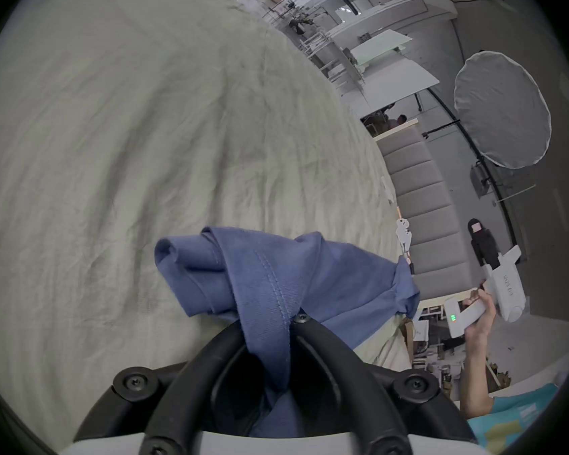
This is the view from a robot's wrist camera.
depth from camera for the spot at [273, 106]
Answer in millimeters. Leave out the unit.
241
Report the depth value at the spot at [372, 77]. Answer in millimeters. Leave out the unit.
2531
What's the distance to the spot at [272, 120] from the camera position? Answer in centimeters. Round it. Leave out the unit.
23
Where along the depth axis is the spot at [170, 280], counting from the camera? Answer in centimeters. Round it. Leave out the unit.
9
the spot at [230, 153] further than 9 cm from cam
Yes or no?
Yes.
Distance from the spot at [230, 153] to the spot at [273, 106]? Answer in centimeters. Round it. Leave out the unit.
14
